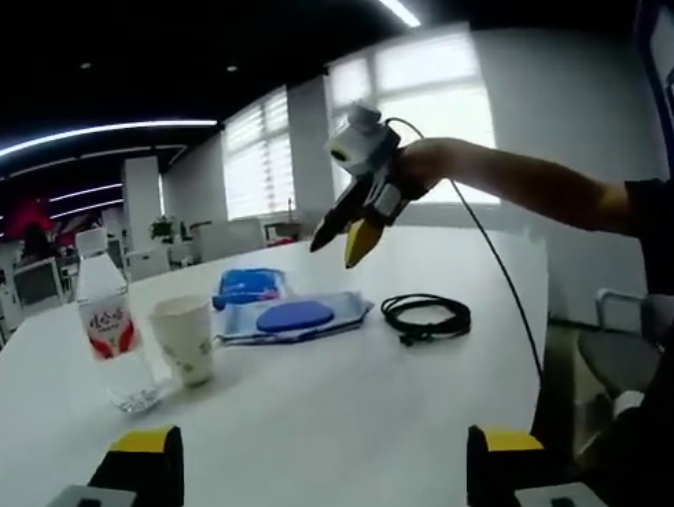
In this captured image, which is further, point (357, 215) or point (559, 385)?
point (559, 385)

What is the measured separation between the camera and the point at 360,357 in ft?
0.990

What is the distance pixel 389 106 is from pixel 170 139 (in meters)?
4.343

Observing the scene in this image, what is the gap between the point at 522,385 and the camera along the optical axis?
0.686ft

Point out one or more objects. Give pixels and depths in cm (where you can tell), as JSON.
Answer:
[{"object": "water bottle", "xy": [106, 329]}, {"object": "white counter", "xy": [310, 414], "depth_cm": 21.1}, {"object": "paper cup", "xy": [186, 341], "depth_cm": 24.1}, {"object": "small blue packet", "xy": [246, 285], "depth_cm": 51.4}, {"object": "flat wipes pack", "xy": [298, 318], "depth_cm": 39.5}, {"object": "black coiled cable", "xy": [426, 315]}]

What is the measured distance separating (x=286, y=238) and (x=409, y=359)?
9.025ft

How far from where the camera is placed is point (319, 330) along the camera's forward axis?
361mm

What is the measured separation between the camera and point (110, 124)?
2867 millimetres

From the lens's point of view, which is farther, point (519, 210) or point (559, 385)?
point (519, 210)

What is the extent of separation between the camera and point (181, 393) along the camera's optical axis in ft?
0.786

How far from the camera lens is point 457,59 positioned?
1.970 metres

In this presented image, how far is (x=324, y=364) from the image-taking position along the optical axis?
292 mm

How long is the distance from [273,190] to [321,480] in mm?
3864

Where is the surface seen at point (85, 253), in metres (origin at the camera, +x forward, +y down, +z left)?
(0.181, -0.010, 0.215)

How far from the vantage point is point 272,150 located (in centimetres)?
369.5

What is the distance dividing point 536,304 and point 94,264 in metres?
0.588

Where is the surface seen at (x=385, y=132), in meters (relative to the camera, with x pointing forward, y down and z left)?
(0.314, -0.141, -0.055)

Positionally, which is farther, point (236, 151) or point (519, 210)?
point (236, 151)
